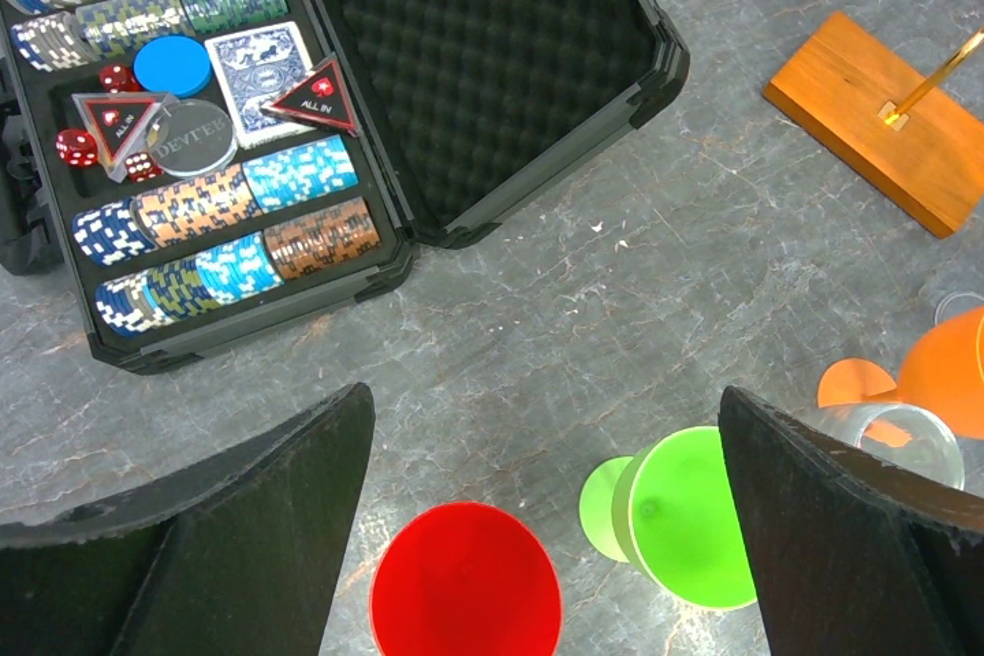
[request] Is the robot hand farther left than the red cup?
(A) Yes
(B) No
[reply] (B)
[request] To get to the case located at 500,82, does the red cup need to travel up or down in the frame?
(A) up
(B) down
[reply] (A)
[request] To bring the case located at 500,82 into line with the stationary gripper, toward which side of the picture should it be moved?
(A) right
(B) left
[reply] (A)
